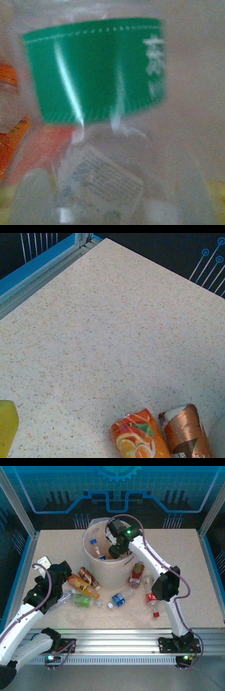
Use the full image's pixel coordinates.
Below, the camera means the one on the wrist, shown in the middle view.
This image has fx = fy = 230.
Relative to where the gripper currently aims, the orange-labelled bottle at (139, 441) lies 0.01 metres to the right and 0.17 metres down.
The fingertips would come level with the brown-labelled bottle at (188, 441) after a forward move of 0.13 metres.
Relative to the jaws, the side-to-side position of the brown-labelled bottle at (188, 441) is 0.08 metres to the right.
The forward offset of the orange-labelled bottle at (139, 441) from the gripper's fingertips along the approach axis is 0.12 metres.
